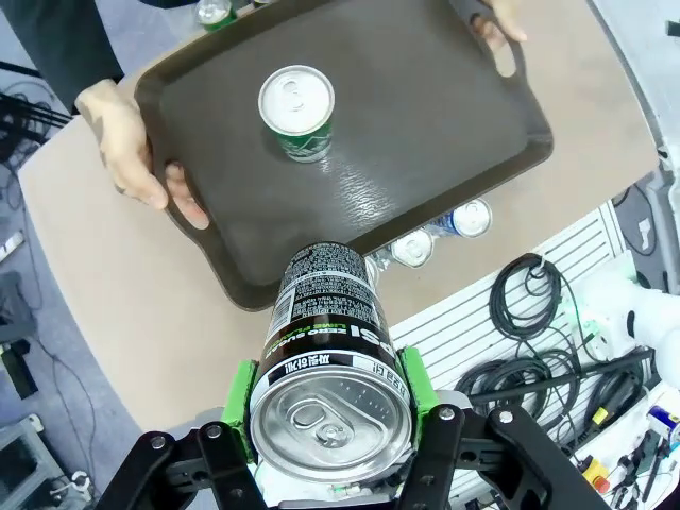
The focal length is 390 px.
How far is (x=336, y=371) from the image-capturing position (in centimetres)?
10.8

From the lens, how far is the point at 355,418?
109 millimetres

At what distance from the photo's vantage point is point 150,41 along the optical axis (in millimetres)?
1347

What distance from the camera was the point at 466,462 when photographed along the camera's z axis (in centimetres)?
9.9

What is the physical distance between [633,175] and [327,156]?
629 millimetres

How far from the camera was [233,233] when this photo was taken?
39.5 cm

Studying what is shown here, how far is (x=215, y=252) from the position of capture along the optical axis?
1.238ft

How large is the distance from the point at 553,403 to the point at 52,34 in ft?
3.65

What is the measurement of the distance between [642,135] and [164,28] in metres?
1.73

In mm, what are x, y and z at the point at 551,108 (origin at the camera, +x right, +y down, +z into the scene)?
(377, -263, 572)

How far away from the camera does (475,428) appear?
105mm

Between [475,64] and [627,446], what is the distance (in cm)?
98.6

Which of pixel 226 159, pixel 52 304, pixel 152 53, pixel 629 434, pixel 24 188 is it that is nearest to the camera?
pixel 226 159

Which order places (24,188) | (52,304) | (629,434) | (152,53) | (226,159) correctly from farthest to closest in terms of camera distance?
(52,304), (152,53), (629,434), (24,188), (226,159)

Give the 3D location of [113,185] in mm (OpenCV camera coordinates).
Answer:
(-386, -125, 579)

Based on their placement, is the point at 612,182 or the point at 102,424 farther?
the point at 102,424

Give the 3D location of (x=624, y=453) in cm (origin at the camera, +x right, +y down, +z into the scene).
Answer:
(74.7, 50.8, 71.1)

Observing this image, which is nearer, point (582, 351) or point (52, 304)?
point (582, 351)

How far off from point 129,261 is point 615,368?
1.09 metres

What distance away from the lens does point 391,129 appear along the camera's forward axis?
38.5 centimetres

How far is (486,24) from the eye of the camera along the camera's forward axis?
0.35 m

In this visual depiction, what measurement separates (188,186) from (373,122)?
20.2 centimetres
